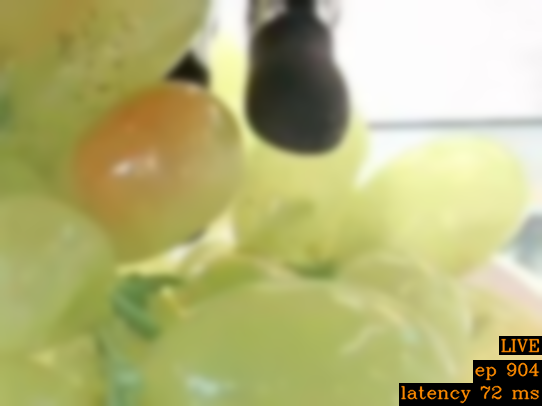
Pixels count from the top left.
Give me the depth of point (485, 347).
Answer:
The depth is 10 cm.
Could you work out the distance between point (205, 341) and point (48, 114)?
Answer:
That's roughly 4 cm.
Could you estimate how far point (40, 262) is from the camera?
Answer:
About 8 cm.
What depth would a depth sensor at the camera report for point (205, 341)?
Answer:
About 8 cm.
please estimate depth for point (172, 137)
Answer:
Approximately 10 cm.
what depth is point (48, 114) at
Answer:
I'd estimate 9 cm.
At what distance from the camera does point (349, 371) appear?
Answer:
Approximately 8 cm.
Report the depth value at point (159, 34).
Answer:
About 9 cm.
